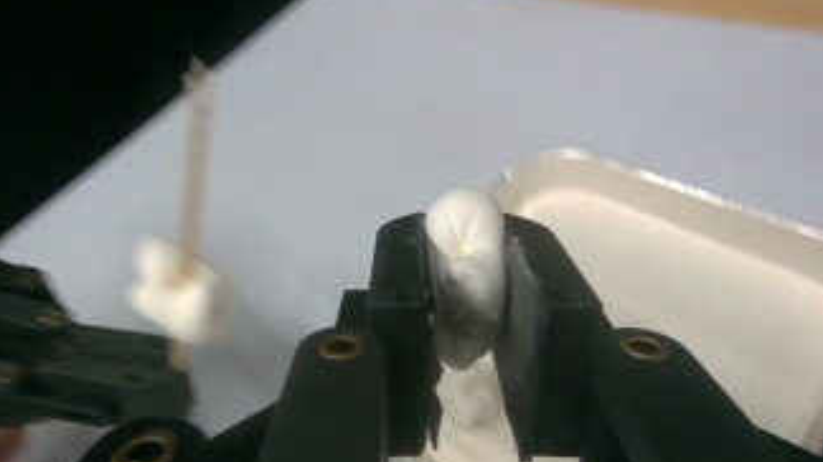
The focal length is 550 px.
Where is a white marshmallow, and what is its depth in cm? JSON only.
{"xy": [463, 217], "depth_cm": 10.3}
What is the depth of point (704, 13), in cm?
33.6
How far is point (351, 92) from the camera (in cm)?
37.8
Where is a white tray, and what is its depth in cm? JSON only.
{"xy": [709, 272], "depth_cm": 21.1}
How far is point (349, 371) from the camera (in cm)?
6.6
